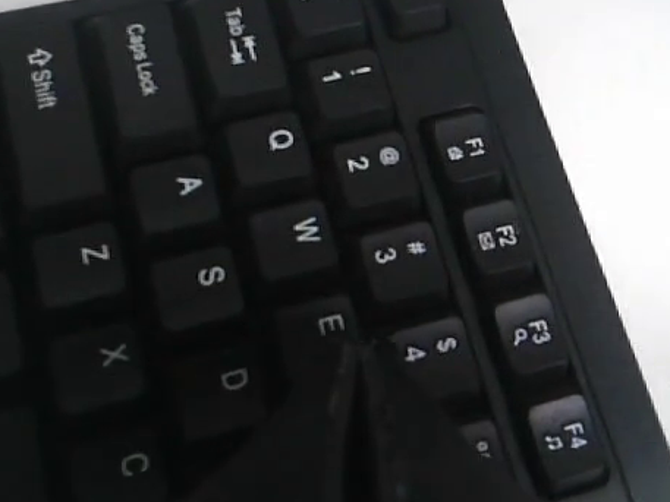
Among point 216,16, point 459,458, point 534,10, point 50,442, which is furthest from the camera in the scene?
point 534,10

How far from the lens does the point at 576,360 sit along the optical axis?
0.14m

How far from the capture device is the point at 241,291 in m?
0.13

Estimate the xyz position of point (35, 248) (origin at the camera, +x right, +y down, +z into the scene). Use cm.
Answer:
(-5.3, -0.1, 13.1)

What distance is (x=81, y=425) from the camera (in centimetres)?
12.6

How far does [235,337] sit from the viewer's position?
132mm

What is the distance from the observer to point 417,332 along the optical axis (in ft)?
0.43

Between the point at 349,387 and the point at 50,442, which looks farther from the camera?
the point at 50,442

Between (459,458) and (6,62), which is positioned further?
(6,62)

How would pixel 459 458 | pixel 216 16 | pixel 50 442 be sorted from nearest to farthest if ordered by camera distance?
pixel 459 458
pixel 50 442
pixel 216 16

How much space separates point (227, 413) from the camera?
12.7 cm

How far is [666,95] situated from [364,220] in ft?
0.30

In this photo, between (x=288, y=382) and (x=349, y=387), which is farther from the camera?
(x=288, y=382)

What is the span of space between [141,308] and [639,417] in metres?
0.09

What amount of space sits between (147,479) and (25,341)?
32 mm

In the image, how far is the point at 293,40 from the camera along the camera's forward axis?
146mm

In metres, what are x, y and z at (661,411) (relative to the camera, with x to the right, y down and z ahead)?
(0.070, 0.035, 0.157)

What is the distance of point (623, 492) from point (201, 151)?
0.328 feet

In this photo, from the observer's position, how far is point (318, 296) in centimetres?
13.4

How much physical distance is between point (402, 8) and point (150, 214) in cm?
6.7

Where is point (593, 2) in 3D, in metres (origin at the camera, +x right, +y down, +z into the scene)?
(0.065, -0.063, 0.180)

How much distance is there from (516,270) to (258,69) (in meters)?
0.06

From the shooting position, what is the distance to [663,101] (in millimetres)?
175
